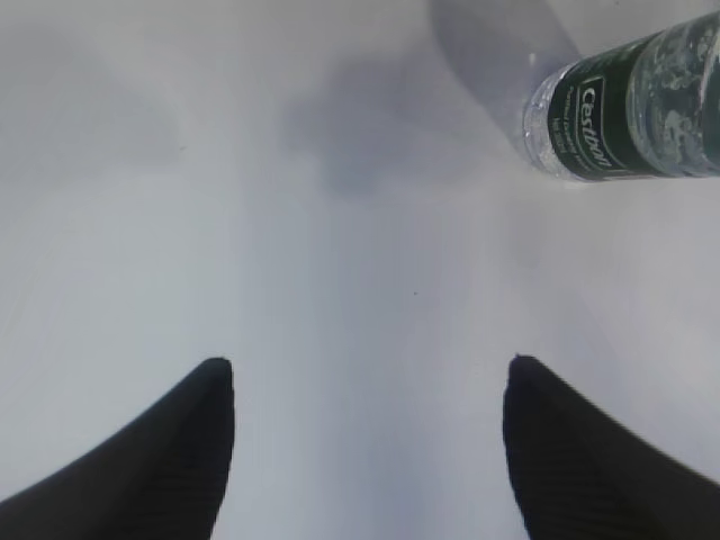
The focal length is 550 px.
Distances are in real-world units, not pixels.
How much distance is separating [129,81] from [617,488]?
0.241 m

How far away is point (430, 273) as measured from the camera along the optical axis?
286mm

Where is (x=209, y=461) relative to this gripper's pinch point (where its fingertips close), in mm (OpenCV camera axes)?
(-30, 7, -18)

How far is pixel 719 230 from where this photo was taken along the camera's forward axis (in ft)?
1.075

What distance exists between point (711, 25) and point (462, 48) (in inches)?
4.58

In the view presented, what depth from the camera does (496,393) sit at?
0.301 m

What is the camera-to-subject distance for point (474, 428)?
300 mm

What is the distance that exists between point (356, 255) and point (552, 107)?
0.385 ft

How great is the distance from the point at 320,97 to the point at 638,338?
0.736 feet

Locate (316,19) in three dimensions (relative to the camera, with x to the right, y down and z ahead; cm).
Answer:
(-2.0, -10.9, 26.1)

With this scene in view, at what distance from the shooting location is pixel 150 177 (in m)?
0.249

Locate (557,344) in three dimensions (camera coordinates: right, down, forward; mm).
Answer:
(109, 51, 308)

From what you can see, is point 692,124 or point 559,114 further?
point 559,114

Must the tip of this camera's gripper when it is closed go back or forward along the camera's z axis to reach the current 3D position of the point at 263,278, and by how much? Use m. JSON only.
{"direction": "forward", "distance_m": 0.144}

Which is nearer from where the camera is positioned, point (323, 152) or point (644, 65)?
point (644, 65)

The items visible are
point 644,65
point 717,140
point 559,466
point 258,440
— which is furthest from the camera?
point 258,440

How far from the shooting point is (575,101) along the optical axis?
0.808 ft

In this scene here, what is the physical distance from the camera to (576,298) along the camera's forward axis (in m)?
0.309

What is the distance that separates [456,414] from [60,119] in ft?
0.776

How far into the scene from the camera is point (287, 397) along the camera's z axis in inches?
10.75

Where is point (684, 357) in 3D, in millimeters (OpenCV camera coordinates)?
(192, 62, 330)

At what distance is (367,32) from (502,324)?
165 millimetres

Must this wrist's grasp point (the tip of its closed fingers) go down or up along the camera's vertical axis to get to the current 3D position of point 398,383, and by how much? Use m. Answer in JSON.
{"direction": "down", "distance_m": 0.036}

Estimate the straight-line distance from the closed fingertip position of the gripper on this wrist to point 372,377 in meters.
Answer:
0.166

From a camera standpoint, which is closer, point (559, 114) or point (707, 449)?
point (559, 114)

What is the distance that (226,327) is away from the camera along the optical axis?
0.263 meters

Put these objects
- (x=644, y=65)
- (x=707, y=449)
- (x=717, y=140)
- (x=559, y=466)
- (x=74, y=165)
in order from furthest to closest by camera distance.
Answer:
1. (x=707, y=449)
2. (x=74, y=165)
3. (x=644, y=65)
4. (x=717, y=140)
5. (x=559, y=466)
